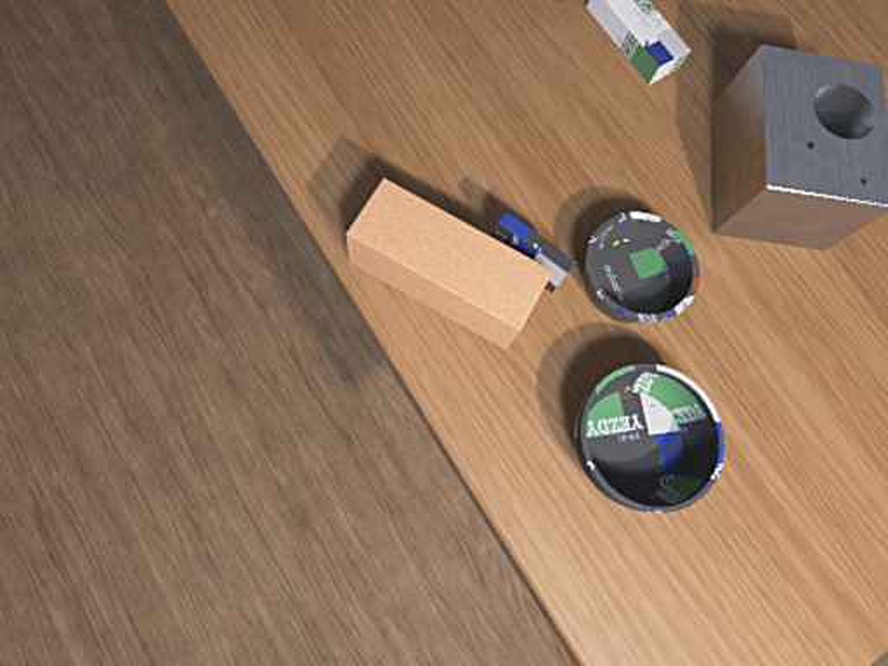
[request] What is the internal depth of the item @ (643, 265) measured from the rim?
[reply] 2 cm.
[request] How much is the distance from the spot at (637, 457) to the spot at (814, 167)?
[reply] 21 cm.
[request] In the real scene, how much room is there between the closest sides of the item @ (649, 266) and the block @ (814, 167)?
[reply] 4 cm.
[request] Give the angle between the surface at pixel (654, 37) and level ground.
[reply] 0 degrees.
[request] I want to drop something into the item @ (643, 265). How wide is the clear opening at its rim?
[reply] 7 cm.
